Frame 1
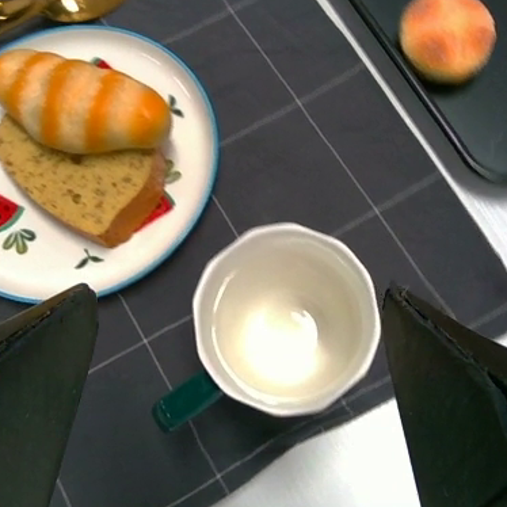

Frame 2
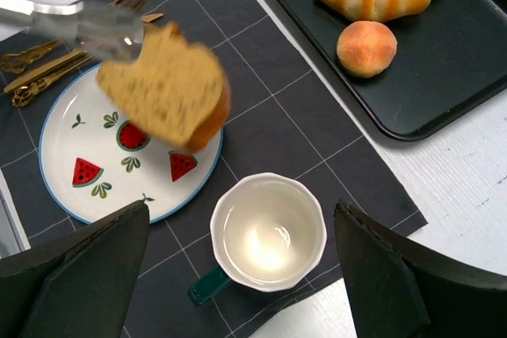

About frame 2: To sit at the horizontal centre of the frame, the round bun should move left.
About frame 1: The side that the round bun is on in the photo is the right.
